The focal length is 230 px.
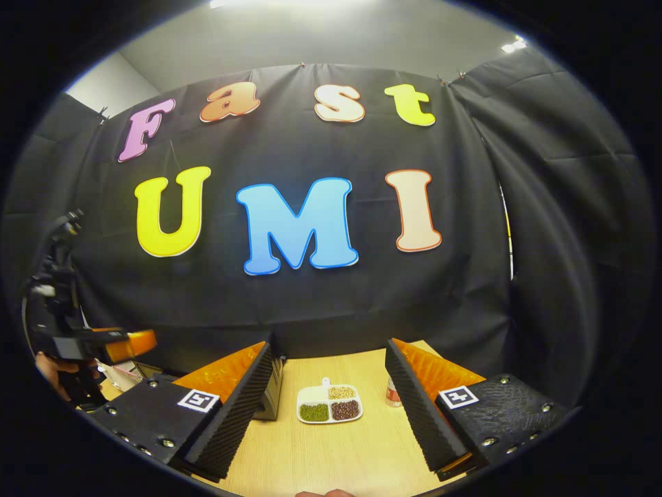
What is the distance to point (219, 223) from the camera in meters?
0.560

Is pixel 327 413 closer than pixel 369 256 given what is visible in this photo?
Yes

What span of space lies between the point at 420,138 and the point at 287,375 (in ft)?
3.139

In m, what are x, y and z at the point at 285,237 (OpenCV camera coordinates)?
(-0.122, -0.033, 0.579)

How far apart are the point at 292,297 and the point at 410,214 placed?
0.432m

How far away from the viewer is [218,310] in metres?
0.576

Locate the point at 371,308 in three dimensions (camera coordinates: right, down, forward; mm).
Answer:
(120, 201, 620)

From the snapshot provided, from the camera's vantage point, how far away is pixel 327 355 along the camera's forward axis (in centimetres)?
65.5

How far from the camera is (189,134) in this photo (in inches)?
20.73

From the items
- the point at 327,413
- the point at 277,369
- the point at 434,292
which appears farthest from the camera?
the point at 434,292

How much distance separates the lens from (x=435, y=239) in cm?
61.0

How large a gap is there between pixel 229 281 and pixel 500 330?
994mm

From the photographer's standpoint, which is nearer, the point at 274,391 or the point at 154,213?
the point at 274,391

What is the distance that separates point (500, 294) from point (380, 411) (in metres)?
0.592

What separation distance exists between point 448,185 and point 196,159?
79.1cm

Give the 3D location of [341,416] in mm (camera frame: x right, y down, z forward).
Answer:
(30, 445, 372)

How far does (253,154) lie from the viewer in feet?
1.823

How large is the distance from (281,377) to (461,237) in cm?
73.5

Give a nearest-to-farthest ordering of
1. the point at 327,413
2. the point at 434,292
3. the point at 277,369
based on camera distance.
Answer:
the point at 327,413
the point at 277,369
the point at 434,292

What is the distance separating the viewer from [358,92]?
574 mm

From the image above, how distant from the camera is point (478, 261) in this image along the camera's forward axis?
1.989 ft

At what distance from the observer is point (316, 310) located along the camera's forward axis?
23.91 inches

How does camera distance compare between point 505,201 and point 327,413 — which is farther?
point 505,201
